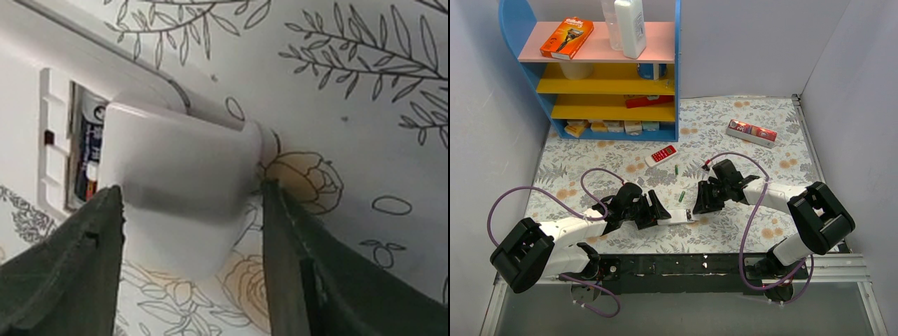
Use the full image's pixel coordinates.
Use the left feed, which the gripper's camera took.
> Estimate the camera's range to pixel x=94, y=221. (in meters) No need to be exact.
0.12 meters.
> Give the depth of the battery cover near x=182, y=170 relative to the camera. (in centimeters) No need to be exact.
15 centimeters.
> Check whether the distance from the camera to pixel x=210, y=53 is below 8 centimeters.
No.
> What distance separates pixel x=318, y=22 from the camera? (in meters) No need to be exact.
0.12 meters.
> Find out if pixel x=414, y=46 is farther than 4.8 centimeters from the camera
Yes.
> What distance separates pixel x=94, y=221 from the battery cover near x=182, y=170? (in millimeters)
32 millimeters.
